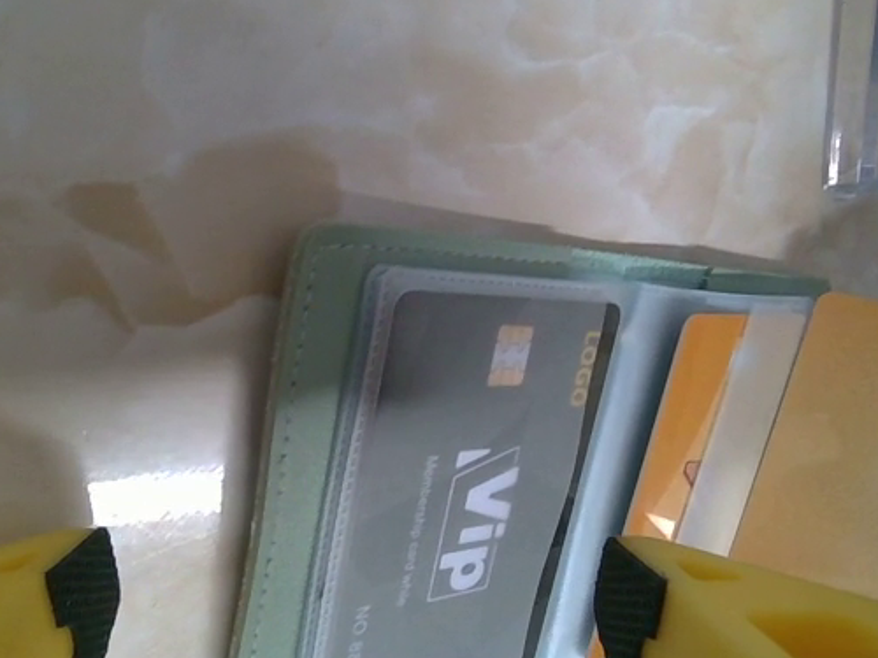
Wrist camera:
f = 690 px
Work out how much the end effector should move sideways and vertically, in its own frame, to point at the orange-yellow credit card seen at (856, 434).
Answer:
Aligning the claw with the orange-yellow credit card seen at (856, 434) in the gripper's own frame takes 11.8 cm to the right and 2.4 cm down.
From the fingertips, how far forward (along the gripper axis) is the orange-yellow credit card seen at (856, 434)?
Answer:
About 6.5 cm, forward only.
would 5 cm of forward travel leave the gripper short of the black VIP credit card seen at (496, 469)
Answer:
no
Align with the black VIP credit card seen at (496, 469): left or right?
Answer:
For the black VIP credit card seen at (496, 469), it's right.
